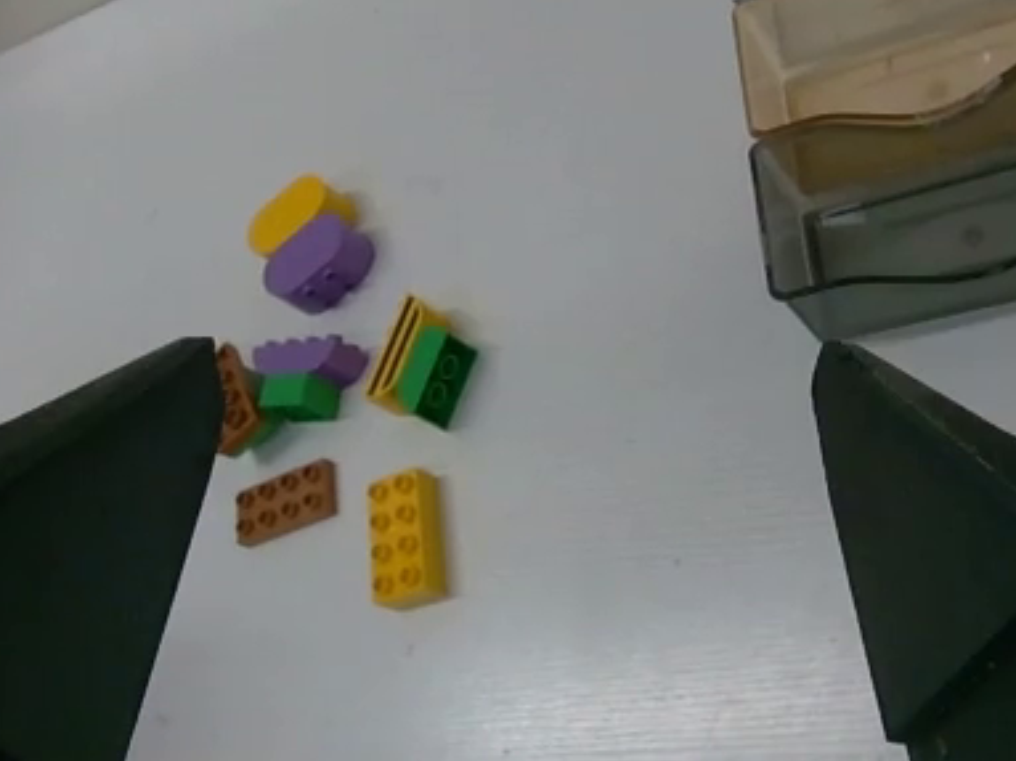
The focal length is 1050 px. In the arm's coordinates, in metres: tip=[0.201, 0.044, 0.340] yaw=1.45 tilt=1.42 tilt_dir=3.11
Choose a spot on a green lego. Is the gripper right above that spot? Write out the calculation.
Green lego: at (439, 361)
Where the gripper would land: (959, 664)
Error right in the image ≈ -0.229 m
Error up in the image ≈ 0.160 m
Image right, in the arm's axes = (cos(yaw), sin(yaw)) = (cos(1.45), sin(1.45)) = (0.121, 0.993)
Image up, in the arm's axes = (-sin(yaw), cos(yaw)) = (-0.993, 0.121)
Move = error right × image right + error up × image up = -0.229 × (0.121, 0.993) + 0.160 × (-0.993, 0.121) = (-0.187, -0.208) m
New position = tip + move = (0.201, 0.044) + (-0.187, -0.208) = (0.014, -0.164) m
Length of the move = √((-0.187)² + (-0.208)²) = 0.280 m
Lined up (within 0.02 m)? 0.280 ≥ 0.02, so no
